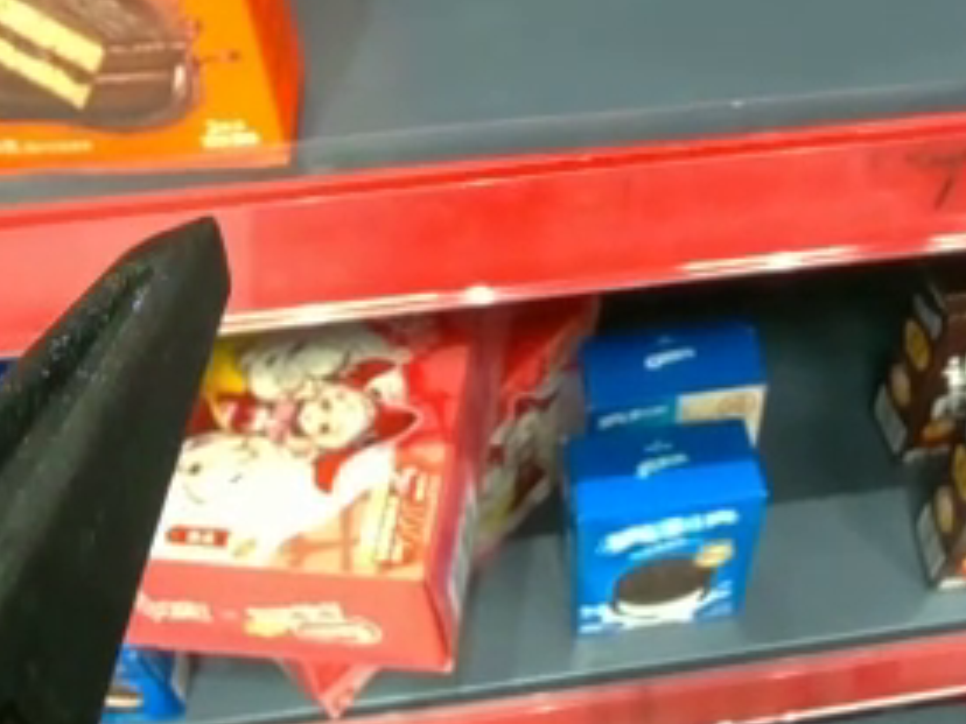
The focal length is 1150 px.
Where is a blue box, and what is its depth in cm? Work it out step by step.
Location: (666, 480)
Edges: (571, 535), (760, 518)
Size in the image = sqrt((760 - 571)**2 + (535 - 518)**2) = 190 px
Physical size ~ 9.7 cm
Depth = focal length * physical size / size in the image = 1150 * 9.7 / 190 = 58.7 cm
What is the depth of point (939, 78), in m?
0.325
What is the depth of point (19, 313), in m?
0.311
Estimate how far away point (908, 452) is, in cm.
71.4
